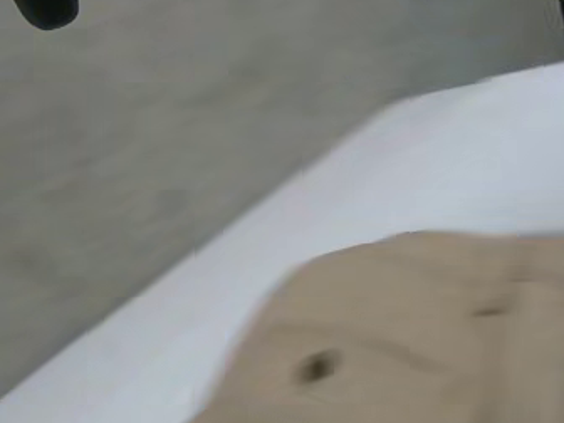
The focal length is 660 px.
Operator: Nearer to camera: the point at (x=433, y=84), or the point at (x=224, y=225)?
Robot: It looks like the point at (x=224, y=225) is nearer.
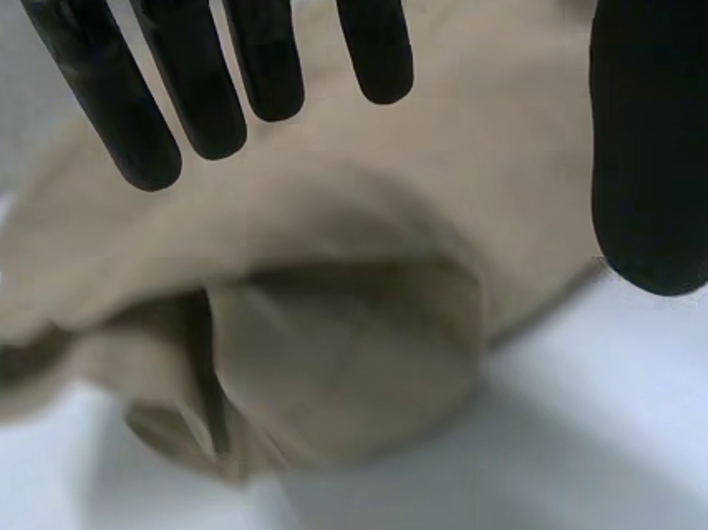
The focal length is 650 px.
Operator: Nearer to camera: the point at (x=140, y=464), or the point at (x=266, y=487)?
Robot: It looks like the point at (x=266, y=487) is nearer.
